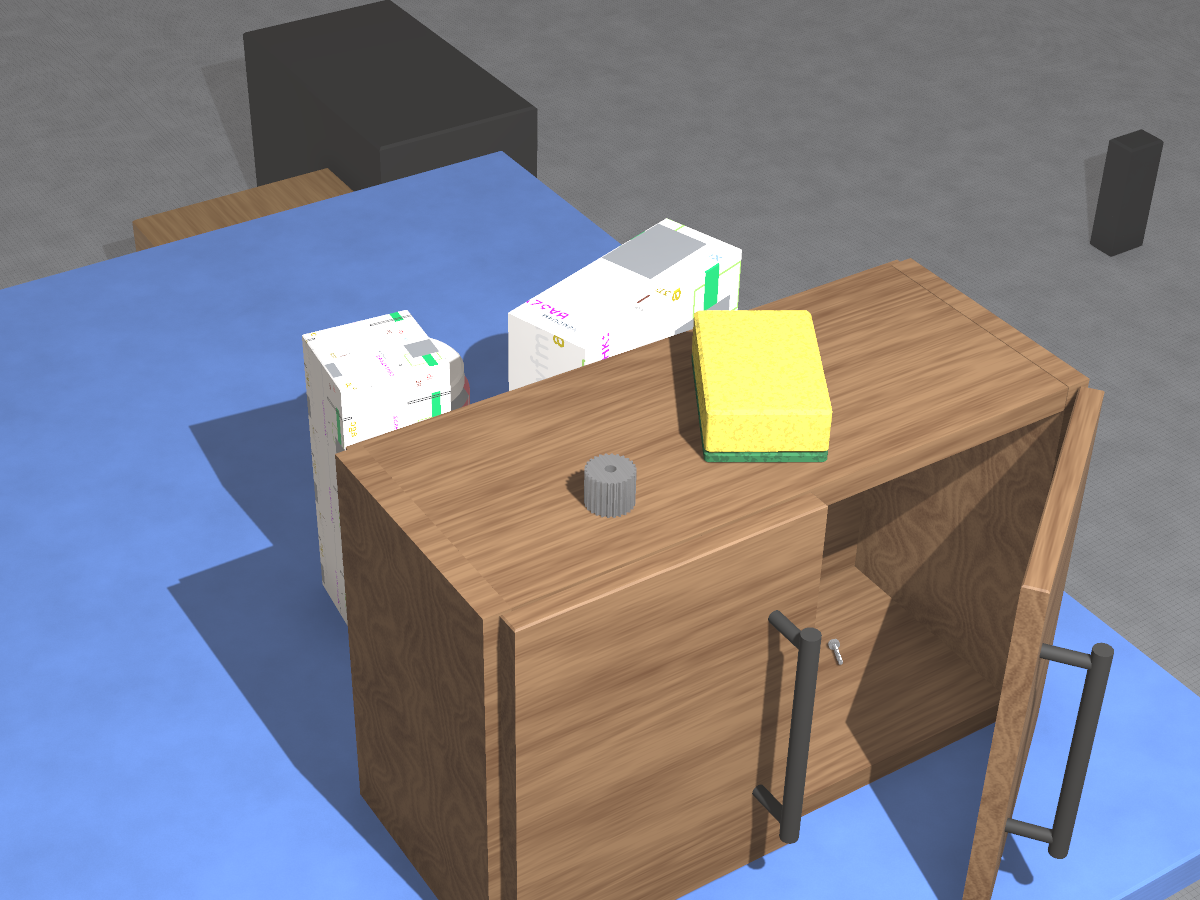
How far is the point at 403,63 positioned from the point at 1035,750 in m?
2.17

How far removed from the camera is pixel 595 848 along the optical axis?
1.05 m

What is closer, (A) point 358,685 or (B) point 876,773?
(A) point 358,685

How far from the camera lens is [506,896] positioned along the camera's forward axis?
104.4 centimetres

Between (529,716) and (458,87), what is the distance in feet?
7.37

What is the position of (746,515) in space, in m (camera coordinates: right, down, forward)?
(0.074, 0.033, 0.998)

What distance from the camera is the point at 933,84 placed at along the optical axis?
3929 mm

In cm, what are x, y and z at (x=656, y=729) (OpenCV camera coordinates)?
(2.9, 14.5, 102.3)

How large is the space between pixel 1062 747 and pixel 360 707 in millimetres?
437

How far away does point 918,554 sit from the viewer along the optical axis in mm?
1270

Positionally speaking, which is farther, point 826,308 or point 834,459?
point 826,308

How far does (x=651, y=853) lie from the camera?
1.08 meters

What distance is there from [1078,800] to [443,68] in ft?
7.51

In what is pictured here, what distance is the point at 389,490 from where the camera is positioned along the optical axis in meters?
1.01

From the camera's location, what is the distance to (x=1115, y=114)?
3.84 meters

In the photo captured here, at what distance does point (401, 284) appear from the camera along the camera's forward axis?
5.427 feet

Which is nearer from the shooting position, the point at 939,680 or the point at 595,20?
the point at 939,680
